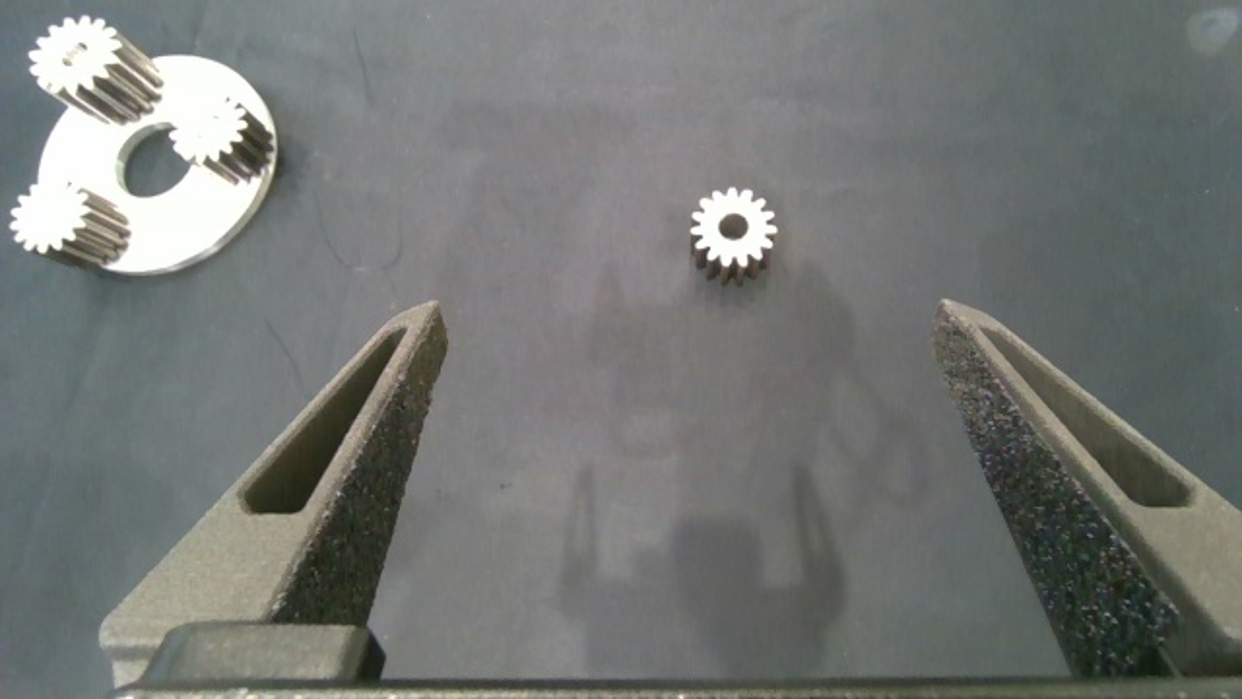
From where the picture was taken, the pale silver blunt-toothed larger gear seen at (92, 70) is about thirty-four centimetres away.
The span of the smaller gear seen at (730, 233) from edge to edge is four centimetres.
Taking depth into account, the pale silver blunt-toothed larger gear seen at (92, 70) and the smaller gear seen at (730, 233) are thirty-five centimetres apart.
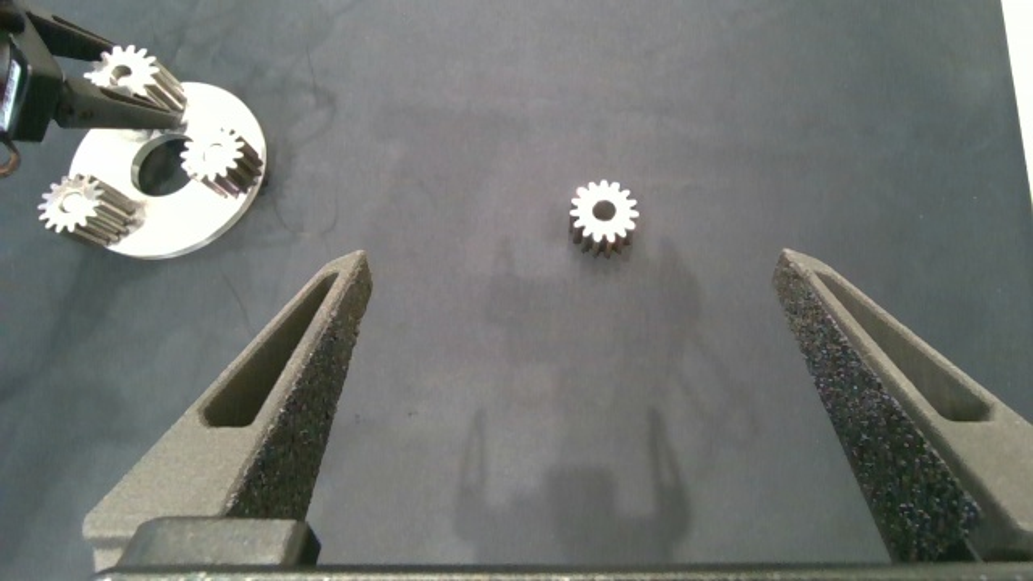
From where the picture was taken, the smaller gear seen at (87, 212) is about thirty-three centimetres away.
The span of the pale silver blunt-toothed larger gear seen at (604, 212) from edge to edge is four centimetres.
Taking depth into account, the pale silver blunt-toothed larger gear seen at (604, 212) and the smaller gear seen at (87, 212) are thirty-three centimetres apart.
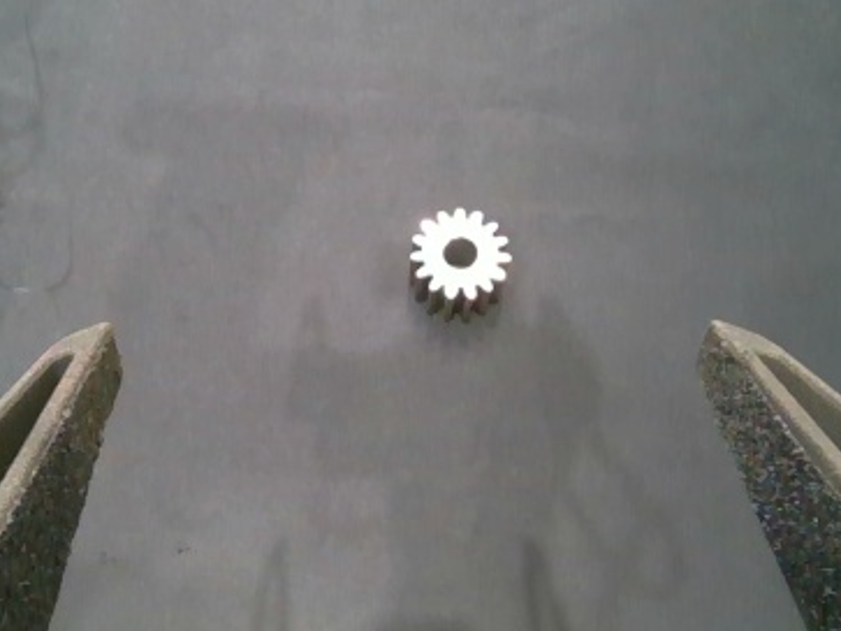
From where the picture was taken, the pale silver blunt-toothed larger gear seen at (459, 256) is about thirty-three centimetres away.
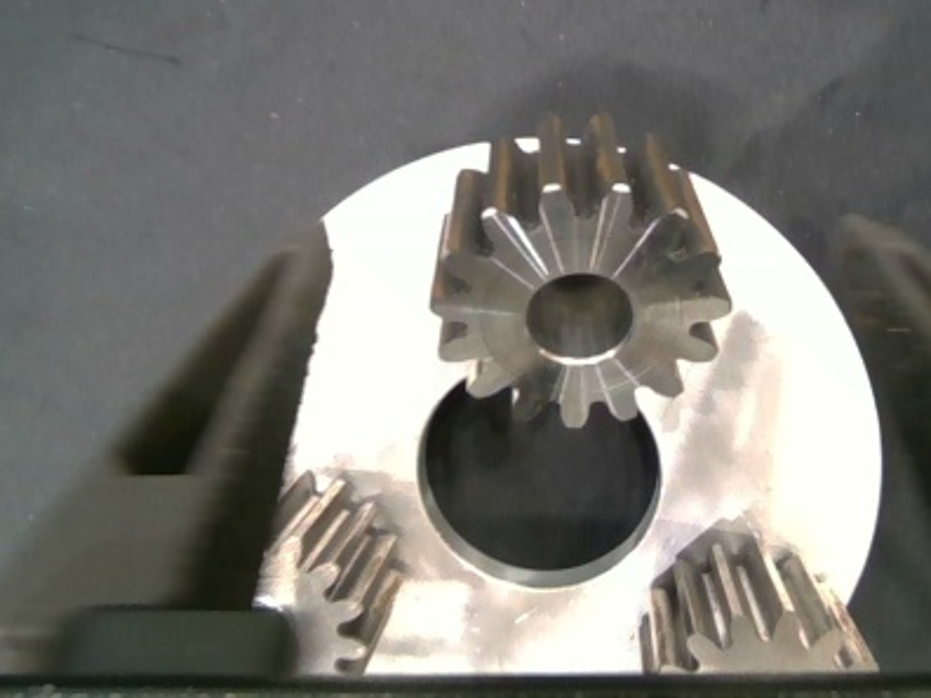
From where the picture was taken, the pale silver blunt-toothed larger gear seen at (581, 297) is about twelve centimetres away.
